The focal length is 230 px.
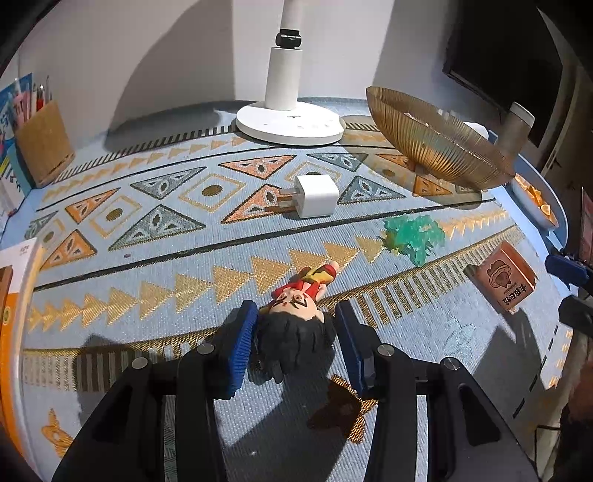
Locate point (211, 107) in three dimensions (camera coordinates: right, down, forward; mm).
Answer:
(-139, -235, 312)

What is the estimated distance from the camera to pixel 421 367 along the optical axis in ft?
0.222

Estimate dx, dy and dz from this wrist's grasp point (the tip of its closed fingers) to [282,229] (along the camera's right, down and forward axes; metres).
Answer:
(-0.009, -0.048, 0.039)

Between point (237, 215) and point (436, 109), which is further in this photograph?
point (436, 109)

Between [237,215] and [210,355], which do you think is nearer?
[210,355]

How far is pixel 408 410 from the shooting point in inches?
1.81

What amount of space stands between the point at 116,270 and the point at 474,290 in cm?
29.1

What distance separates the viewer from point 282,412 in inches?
3.68

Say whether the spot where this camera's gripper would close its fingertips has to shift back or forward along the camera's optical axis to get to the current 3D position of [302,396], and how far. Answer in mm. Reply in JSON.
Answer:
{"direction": "back", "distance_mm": 31}

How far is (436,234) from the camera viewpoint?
0.620ft

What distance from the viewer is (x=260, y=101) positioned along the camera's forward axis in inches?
12.30

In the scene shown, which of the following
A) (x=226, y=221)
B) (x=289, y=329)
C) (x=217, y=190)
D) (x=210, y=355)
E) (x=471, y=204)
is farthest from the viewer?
(x=471, y=204)

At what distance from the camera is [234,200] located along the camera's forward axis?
0.603 feet

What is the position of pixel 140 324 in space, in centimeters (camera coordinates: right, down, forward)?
(-9.3, 4.7, 11.0)

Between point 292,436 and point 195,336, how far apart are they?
75 millimetres

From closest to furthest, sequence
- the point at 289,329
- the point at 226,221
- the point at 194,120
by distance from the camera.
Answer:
the point at 289,329
the point at 226,221
the point at 194,120

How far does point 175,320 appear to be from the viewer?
0.116 metres

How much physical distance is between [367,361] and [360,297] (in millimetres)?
72

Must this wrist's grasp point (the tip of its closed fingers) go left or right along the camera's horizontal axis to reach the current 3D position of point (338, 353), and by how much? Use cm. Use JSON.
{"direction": "right", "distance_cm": 2.5}

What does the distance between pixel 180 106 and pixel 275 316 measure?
1.241ft

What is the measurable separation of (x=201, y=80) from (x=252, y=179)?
0.244 m

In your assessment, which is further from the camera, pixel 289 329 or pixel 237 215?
pixel 237 215

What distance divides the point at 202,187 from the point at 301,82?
0.291m

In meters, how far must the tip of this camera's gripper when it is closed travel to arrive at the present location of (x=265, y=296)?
0.019

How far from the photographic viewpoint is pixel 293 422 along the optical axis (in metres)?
0.090

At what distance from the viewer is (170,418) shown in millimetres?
80

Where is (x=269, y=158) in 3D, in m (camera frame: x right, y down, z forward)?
(-0.026, -0.096, 0.231)
